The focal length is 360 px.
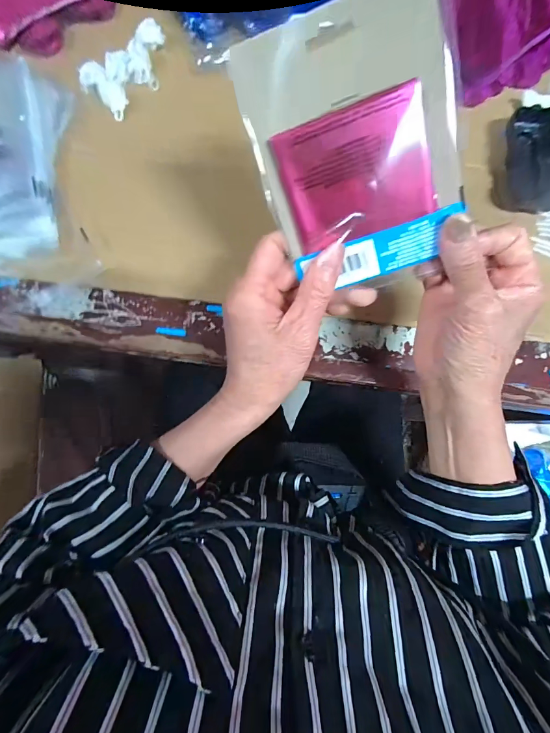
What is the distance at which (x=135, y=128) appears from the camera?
0.38 meters

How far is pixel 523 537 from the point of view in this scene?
0.863 feet

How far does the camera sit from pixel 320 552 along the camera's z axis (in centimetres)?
24.4

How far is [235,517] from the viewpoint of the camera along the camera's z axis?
0.876 ft

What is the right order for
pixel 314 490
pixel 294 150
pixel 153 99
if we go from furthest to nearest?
pixel 153 99
pixel 314 490
pixel 294 150

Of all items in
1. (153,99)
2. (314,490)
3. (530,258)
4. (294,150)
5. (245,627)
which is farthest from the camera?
(153,99)

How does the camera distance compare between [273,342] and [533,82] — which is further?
[533,82]

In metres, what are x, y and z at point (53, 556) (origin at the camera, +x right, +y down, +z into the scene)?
(-0.157, 0.135, 0.258)

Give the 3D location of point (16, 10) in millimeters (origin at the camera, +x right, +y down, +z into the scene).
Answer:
(-269, -370, 378)

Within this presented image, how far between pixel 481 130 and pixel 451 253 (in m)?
0.28

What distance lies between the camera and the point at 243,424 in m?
0.26

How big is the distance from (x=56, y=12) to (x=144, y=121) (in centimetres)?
15.2

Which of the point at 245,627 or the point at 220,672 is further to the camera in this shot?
the point at 245,627

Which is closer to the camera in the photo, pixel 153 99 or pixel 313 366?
pixel 313 366

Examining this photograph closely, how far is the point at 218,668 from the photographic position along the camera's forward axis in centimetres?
17.0

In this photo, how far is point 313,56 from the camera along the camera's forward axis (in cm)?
20.7

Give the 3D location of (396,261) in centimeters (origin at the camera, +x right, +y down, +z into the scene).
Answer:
(8.3, -7.2, 24.9)

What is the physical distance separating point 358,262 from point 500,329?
10.2cm

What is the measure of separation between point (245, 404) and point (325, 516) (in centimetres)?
11.7

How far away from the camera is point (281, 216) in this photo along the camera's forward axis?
246mm

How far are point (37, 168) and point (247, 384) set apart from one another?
31.2 cm

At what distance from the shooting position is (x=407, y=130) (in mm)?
214

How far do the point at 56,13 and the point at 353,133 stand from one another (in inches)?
15.86
